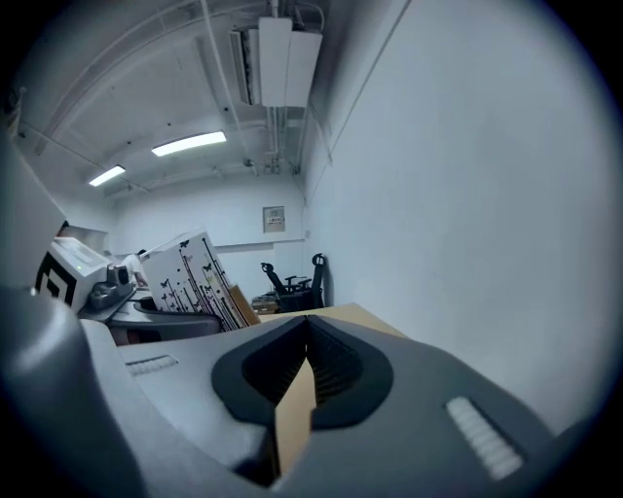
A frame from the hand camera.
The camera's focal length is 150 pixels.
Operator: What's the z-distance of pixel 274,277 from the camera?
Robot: 2.190 metres
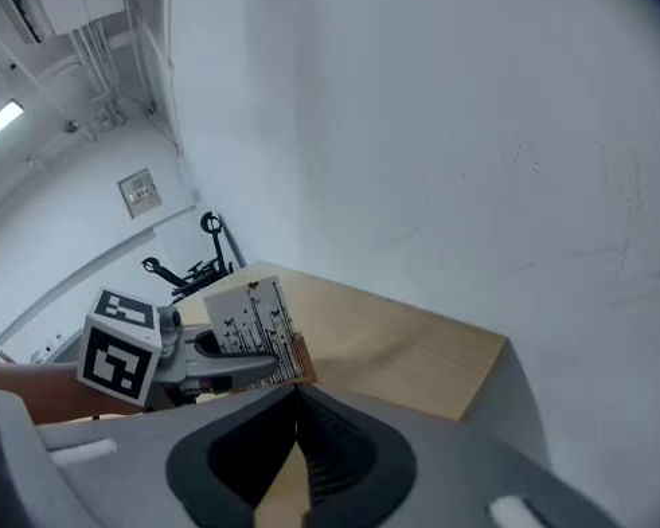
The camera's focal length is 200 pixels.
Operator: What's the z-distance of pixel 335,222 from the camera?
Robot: 0.359 metres
